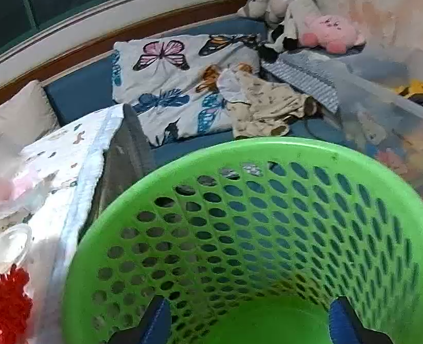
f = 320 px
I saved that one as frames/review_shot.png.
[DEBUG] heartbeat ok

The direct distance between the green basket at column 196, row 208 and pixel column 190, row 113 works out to 84 centimetres.
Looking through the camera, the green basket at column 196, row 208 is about 32 centimetres away.
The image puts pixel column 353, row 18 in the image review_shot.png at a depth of 95 centimetres.
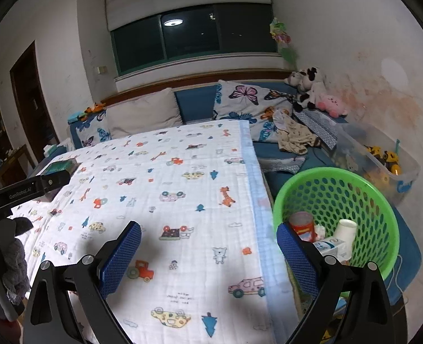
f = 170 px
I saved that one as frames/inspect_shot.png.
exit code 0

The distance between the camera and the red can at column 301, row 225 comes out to 31 centimetres.
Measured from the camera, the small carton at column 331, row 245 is 26 centimetres away.
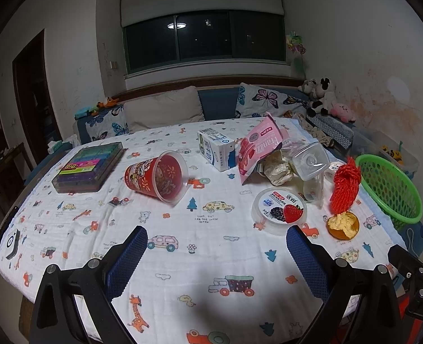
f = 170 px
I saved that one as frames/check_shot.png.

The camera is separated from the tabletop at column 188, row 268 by 20 centimetres.
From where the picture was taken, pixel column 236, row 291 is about 17 centimetres away.
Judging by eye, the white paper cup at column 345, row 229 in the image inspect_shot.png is 28 centimetres from the camera.
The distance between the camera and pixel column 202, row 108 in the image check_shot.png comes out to 132 centimetres.
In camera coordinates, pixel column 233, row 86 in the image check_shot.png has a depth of 142 centimetres.
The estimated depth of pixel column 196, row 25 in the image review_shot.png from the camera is 136 centimetres.
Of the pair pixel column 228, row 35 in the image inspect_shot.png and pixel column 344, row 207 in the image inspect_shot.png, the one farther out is pixel column 228, row 35 in the image inspect_shot.png.
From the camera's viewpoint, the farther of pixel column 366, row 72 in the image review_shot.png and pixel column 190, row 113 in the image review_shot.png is pixel column 190, row 113 in the image review_shot.png.
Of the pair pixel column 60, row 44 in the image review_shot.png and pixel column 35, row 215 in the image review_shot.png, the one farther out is pixel column 60, row 44 in the image review_shot.png.
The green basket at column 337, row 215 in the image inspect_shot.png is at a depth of 34 centimetres.
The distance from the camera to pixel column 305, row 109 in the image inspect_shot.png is 107 centimetres.
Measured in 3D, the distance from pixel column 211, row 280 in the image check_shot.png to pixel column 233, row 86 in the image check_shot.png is 154 centimetres.
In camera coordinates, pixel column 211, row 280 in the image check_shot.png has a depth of 18 centimetres.
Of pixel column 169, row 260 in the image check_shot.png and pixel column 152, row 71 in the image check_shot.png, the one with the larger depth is pixel column 152, row 71 in the image check_shot.png.
